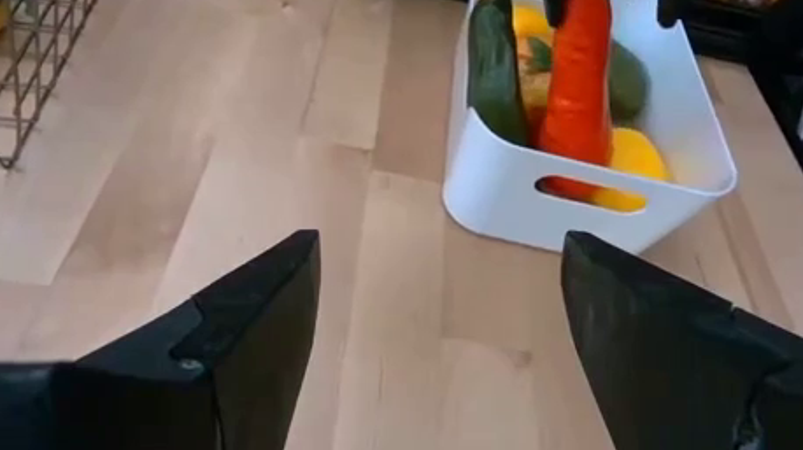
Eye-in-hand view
1. Is the claim 'the tray @ (689, 116) is not on the right side of the photo' correct?
no
2. For someone looking through this camera's viewfinder, is the carrot @ (577, 46) on their right or left?
right
